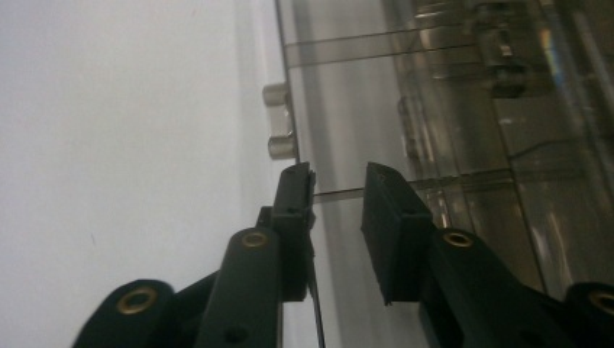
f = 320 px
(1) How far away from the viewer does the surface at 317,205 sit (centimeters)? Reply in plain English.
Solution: In this image, the depth of the surface at 317,205 is roughly 17.7 cm.
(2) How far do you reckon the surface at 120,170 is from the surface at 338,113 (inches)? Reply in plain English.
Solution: A straight line from the surface at 120,170 to the surface at 338,113 would be 5.1 in long.
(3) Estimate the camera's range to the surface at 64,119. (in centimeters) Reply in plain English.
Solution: The surface at 64,119 has a depth from the camera of 18.2 cm.
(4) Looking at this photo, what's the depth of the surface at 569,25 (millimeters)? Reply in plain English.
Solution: In camera coordinates, the surface at 569,25 has a depth of 90 mm.
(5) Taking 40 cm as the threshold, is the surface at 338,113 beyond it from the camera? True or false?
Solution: false
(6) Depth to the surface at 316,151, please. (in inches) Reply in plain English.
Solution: The surface at 316,151 sits 7.3 in from the camera.
